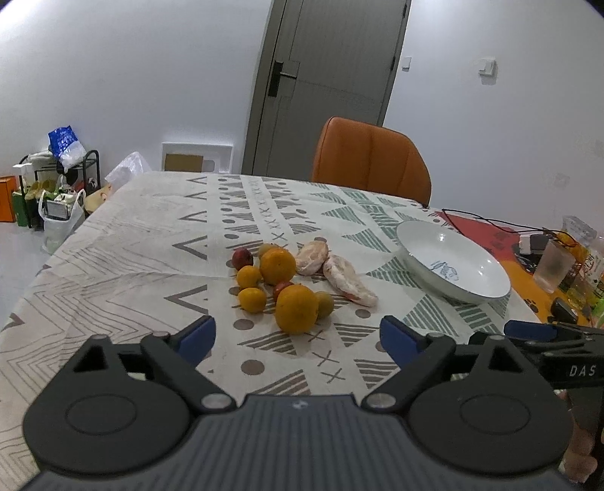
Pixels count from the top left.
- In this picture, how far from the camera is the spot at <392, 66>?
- Approx. 5.0 feet
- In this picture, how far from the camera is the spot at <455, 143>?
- Approx. 3.7 feet
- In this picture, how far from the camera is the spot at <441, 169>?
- Approx. 4.1 feet
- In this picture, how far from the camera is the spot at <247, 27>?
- Approx. 4.1 feet
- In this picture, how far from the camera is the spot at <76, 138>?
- Approx. 4.2 feet
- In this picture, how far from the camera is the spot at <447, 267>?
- Approx. 1.3 feet
